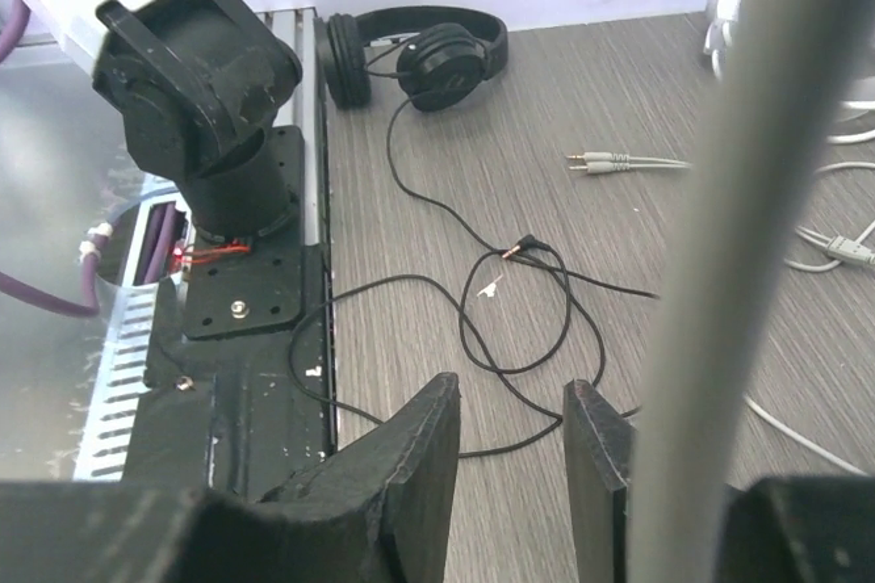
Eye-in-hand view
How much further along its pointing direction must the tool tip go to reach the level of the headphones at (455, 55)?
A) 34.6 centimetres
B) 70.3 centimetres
A)

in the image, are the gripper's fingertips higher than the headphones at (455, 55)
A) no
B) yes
A)

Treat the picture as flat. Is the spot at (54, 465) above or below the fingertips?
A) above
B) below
B)

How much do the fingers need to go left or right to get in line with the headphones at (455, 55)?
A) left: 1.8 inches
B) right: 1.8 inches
A)

